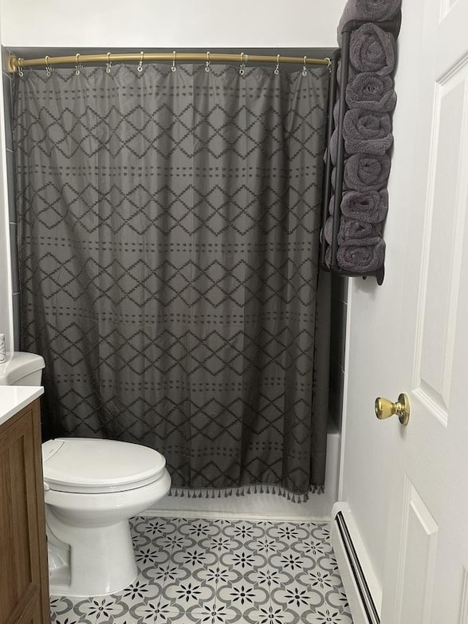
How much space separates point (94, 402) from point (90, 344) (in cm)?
26

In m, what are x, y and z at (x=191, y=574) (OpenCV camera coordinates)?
(-0.16, 1.00, 1.91)

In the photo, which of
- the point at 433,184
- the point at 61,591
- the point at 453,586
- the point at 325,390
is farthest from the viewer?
the point at 325,390

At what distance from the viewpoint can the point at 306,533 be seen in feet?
7.16

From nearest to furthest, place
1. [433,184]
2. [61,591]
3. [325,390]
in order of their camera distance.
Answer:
1. [433,184]
2. [61,591]
3. [325,390]

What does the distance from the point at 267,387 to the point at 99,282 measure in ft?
2.79

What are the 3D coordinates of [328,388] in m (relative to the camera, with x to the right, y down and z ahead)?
(0.43, 0.35, 2.30)

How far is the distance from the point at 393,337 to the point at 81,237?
134cm

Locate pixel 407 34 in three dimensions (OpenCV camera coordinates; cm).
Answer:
(50, -79, 144)

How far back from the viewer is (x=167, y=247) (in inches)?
83.0

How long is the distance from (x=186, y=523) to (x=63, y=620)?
663mm

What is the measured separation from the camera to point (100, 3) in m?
1.98

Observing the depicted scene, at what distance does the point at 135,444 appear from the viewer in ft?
6.88

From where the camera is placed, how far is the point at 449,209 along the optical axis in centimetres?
82

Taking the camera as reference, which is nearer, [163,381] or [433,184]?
[433,184]

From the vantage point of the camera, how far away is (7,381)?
5.74 ft

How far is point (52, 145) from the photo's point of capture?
208 centimetres

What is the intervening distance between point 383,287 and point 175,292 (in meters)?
0.89

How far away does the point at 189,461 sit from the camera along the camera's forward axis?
2.21 m

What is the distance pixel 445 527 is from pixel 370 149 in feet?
3.76

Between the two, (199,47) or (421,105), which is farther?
(199,47)

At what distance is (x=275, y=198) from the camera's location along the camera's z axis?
2.07 m

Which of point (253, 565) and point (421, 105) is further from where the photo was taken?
point (253, 565)
